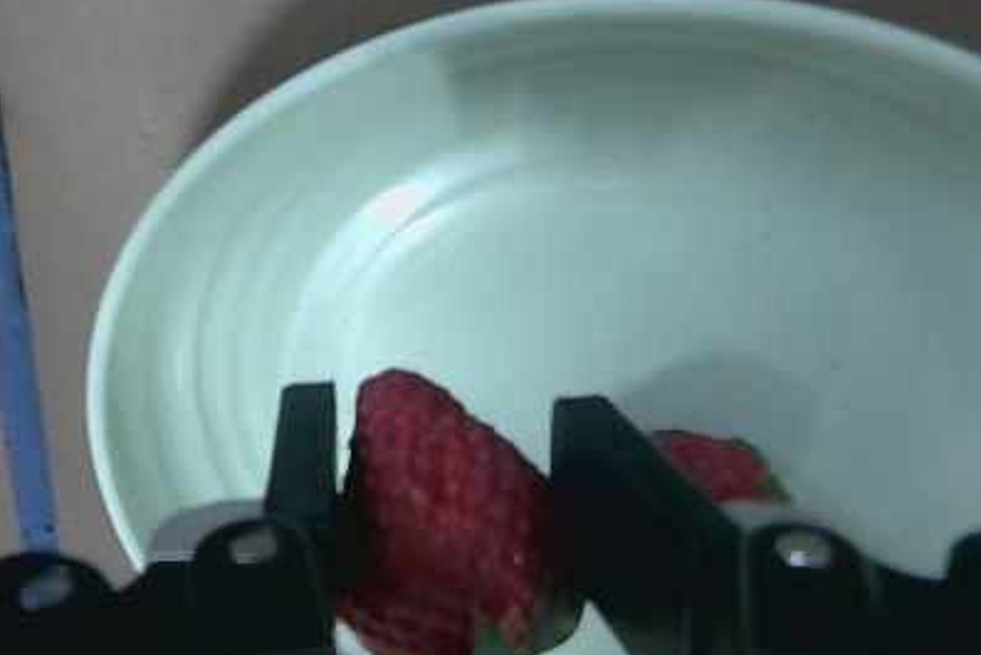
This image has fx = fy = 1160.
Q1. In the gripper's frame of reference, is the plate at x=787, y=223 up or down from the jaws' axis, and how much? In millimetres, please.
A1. Shift 25 millimetres up.

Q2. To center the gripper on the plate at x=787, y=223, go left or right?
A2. Right.

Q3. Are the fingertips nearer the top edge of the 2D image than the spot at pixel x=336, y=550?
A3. Yes.

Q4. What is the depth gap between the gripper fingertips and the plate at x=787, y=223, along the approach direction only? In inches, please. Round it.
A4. Approximately 1 inch.

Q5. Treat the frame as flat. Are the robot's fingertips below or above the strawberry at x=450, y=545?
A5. The robot's fingertips appear above the strawberry at x=450, y=545 in the frame.

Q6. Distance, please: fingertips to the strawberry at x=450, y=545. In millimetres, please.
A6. Approximately 29 millimetres.

